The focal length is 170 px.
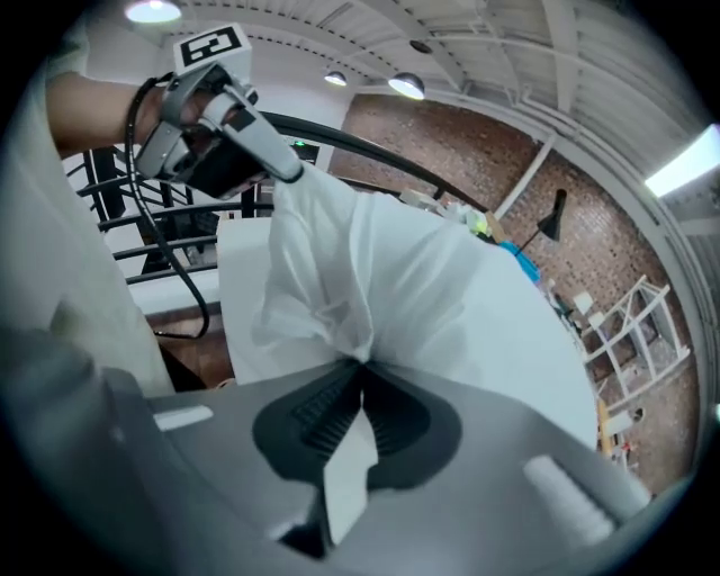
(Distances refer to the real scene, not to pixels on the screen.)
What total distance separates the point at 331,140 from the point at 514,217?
2689mm

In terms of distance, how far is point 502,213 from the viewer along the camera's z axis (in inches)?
76.15

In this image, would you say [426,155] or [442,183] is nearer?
[442,183]

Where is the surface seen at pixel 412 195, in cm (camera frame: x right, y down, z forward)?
(28.9, -49.0, 89.9)

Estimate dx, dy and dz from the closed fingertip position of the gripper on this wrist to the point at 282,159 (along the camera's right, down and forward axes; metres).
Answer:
(-0.059, -0.154, 0.010)

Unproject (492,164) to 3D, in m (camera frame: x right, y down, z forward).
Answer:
(2.026, -1.799, 1.949)

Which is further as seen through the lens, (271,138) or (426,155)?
(426,155)

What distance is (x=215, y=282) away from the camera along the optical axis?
34.50 inches

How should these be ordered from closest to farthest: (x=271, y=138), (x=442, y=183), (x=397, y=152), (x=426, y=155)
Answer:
(x=271, y=138), (x=442, y=183), (x=426, y=155), (x=397, y=152)

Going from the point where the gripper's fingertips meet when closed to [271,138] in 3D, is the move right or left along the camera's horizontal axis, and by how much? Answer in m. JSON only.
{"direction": "left", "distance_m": 0.066}

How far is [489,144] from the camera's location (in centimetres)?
186.7

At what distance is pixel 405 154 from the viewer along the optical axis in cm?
313.9

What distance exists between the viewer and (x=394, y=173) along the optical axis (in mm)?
3490

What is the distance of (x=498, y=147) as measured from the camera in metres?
1.780

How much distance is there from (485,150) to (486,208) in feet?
3.423

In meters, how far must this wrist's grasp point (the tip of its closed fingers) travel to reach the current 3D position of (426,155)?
3.873

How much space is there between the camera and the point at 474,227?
2.191 feet

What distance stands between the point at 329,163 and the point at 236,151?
7.022 meters

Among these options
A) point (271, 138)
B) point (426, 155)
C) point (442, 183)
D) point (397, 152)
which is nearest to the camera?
point (271, 138)

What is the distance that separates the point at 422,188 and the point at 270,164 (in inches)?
142.69

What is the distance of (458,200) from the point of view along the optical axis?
249.1cm

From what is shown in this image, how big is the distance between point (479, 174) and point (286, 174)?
3233mm

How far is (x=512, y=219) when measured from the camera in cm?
192.1

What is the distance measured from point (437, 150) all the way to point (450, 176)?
2.081 ft

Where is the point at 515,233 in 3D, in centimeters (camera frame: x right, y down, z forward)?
(222.8, -67.7, 191.7)
